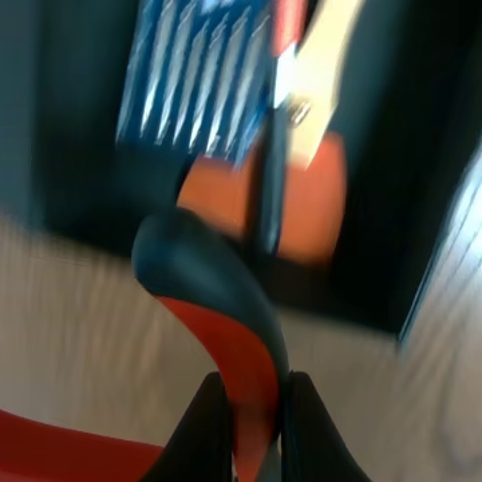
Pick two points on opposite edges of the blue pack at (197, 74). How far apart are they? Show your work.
Physical size ≈ 7.9 cm
Edge pixels: (128, 66), (267, 83)
Size in the image = √((267 - 128)² + (83 - 66)²) = 140 px
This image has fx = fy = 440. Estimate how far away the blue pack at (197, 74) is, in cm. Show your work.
Depth = focal length × physical size / size in the image = 440 × 7.9 / 140 = 24.8 cm
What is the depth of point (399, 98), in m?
0.234
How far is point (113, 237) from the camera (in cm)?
22.9
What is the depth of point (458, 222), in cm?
24.9
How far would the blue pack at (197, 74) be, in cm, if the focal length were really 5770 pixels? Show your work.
Depth = focal length × physical size / size in the image = 5770 × 7.9 / 140 = 325.6 cm
